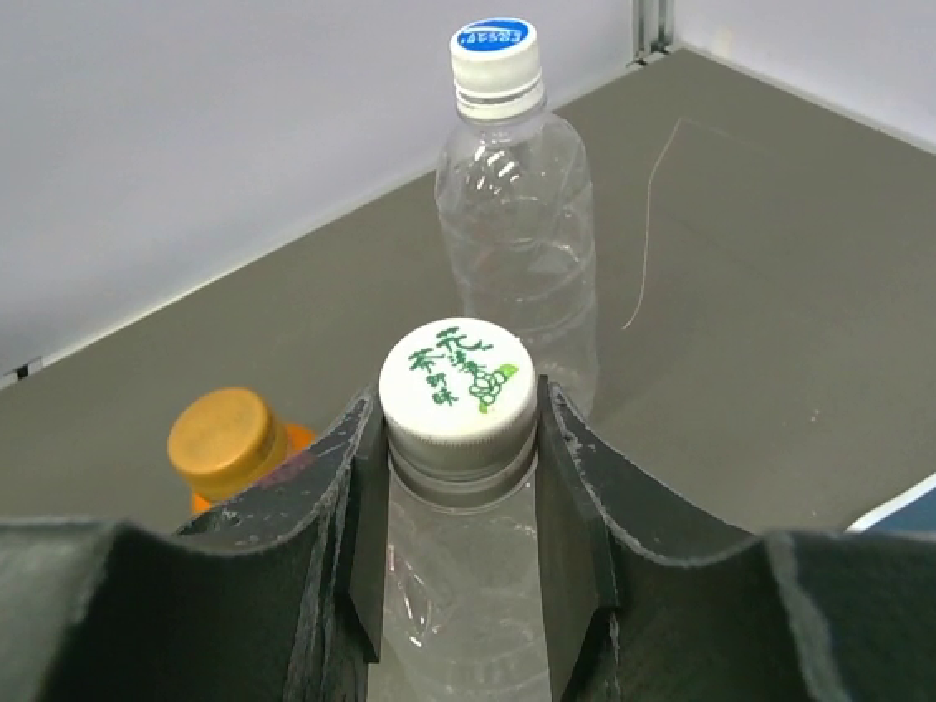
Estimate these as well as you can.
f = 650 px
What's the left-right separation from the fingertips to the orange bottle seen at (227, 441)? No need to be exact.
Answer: Left: 9 centimetres
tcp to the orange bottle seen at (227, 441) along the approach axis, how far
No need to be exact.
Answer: 4 centimetres
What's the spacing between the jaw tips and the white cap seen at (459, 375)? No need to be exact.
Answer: 3 centimetres
